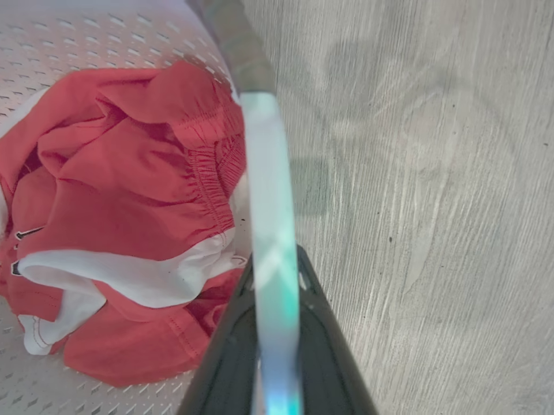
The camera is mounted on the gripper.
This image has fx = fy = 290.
Can you estimate how far point column 537, row 44 is from point column 385, row 240 in centimetres?
approx 16.7 cm
How far is point column 542, row 214 from where the picture was taken in centimetres?
Looks like 20.9 cm.
What's the depth to point column 385, row 240 in centimetres?
Roughly 22.8 cm.
Less than 19 cm from the camera: is that where point column 427, row 400 is?
No.
How far off is point column 304, row 98 from whoever took this picture in centimetres?
About 20.7 cm from the camera.
Along the viewing direction, how far away is point column 537, row 44 in centimetres?
18.0 cm.
Tell me the distance between point column 542, row 214 and point column 222, row 179. Measure in centimetres.
Close to 23.9 cm.
Could you estimate how far point column 222, row 179 is from the camera in centimetres?
Roughly 18.5 cm from the viewpoint.
